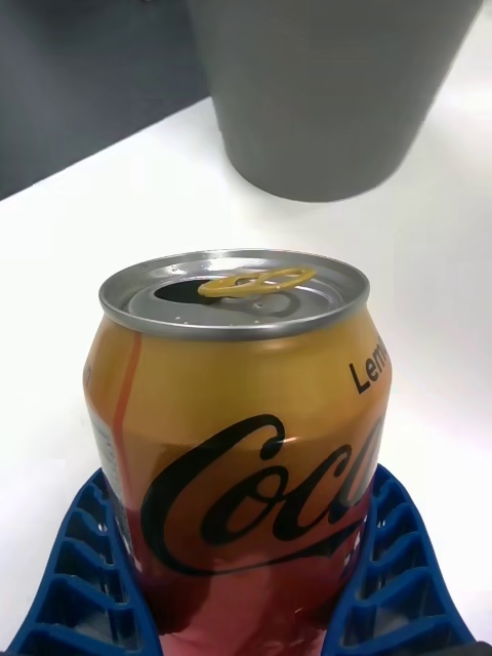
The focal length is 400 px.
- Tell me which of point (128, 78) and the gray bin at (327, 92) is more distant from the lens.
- Point (128, 78) lies farther out.
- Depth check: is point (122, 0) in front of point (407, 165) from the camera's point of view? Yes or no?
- No.
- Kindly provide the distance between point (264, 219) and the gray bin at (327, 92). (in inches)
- Around 4.0 inches.
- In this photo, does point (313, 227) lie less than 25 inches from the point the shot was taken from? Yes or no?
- Yes.
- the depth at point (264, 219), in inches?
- Looks like 12.0 inches.
